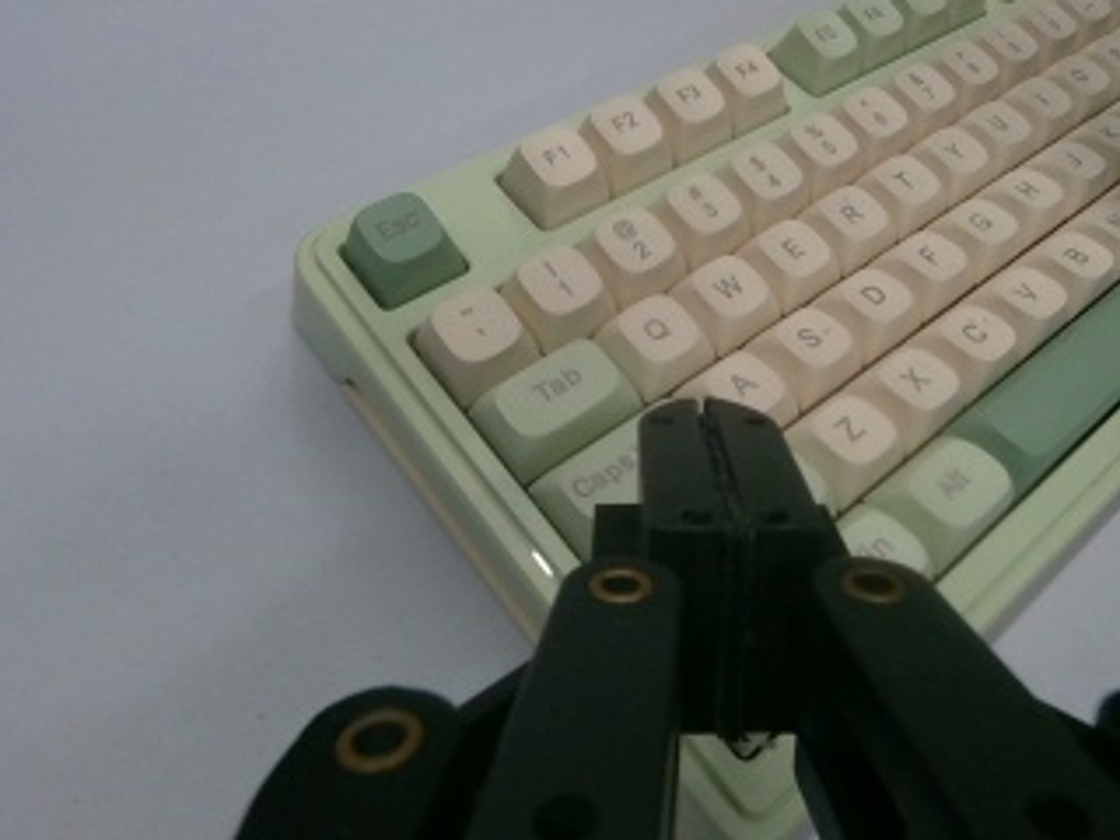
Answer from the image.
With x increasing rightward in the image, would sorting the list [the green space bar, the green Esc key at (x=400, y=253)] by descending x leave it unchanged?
yes
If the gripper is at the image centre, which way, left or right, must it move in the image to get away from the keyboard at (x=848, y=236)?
left
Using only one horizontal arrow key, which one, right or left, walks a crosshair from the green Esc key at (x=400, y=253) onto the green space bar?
right
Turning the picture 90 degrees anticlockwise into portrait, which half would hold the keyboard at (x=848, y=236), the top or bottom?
top
